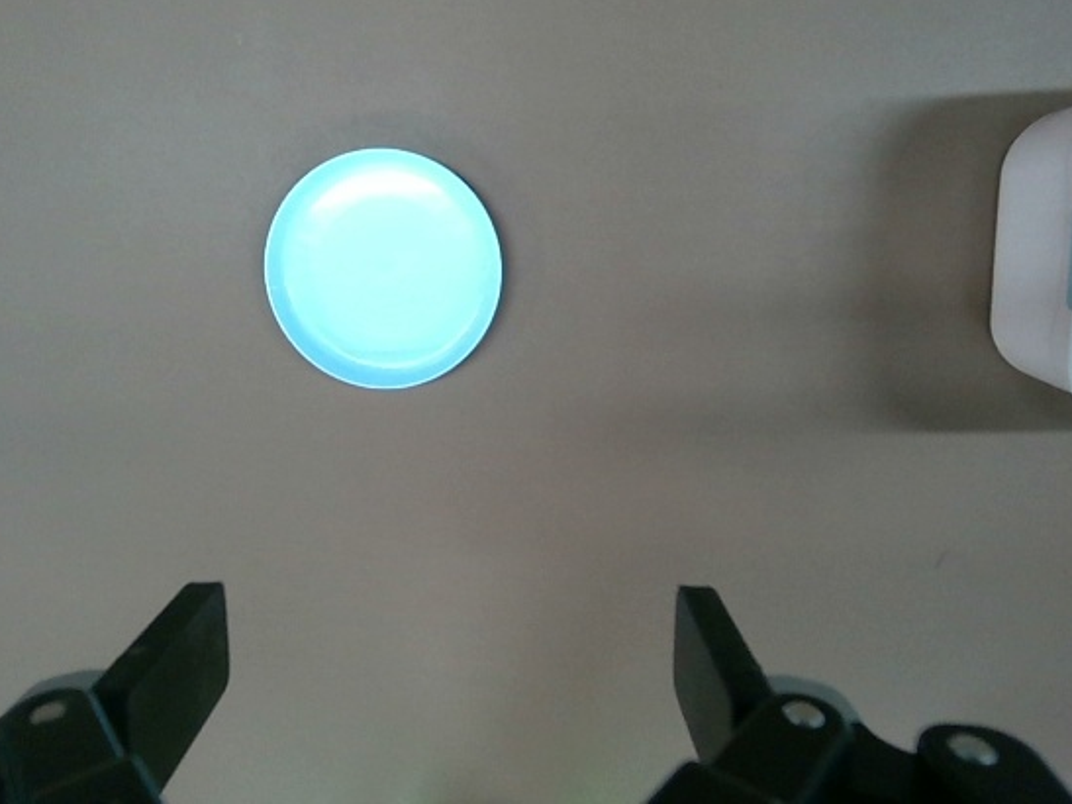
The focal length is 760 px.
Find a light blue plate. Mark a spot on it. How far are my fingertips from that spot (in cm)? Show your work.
Where the fingertips would meet: pixel (450, 629), depth ≈ 16.4 cm
Light blue plate: pixel (381, 244), depth ≈ 59.7 cm
Ahead = object depth − fingertip depth = 59.7 − 16.4 = 43.3 cm
Right of the fingertips ≈ -8.2 cm
Down from the fingertips ≈ -13.9 cm
Total distance = √(ahead² + right² + down²) = √(43.3² + (-8.2)² + (-13.9)²) = 46.2 cm
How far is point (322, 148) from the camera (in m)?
0.59
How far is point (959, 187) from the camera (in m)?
0.57
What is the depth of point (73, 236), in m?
0.61
